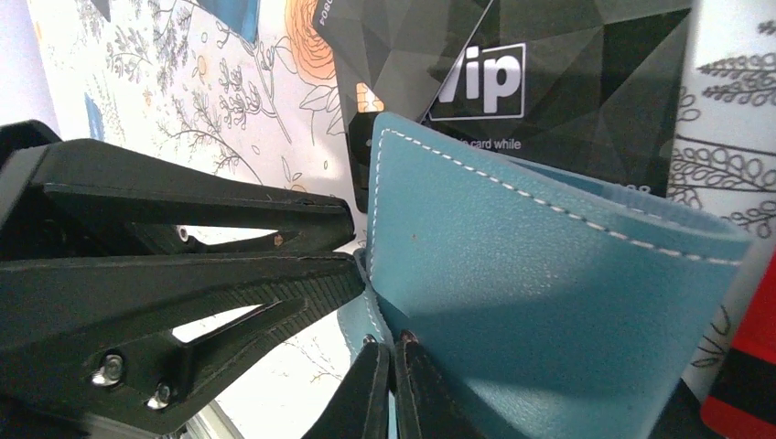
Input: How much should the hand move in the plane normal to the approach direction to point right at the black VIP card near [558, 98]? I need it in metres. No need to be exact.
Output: right 0.03, up 0.06
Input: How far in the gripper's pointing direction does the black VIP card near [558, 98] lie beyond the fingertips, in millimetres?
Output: 10
